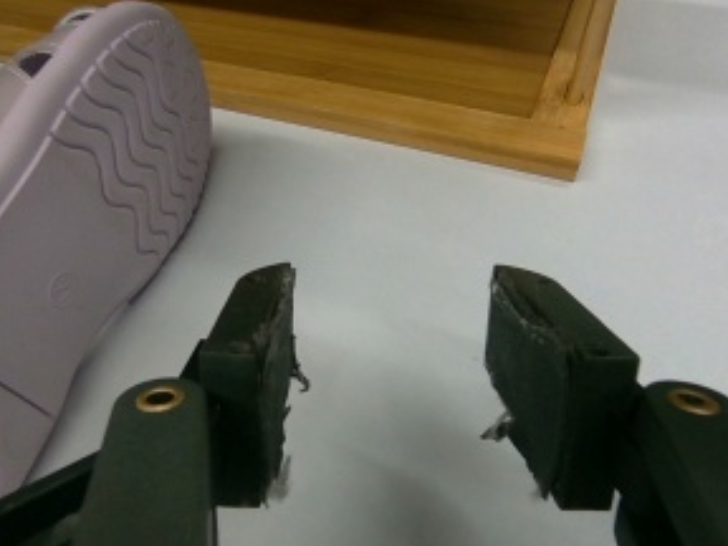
Give me the range from the camera to the point at (554, 443). Measure in m.
Answer: The camera depth at the point at (554, 443) is 0.075 metres.
Give me the range from the camera to the point at (41, 238). Measure in m.
Answer: The camera depth at the point at (41, 238) is 0.118 metres.
Give me the range from the camera to the point at (266, 312). Measure in m.
Answer: The camera depth at the point at (266, 312) is 0.082 metres.
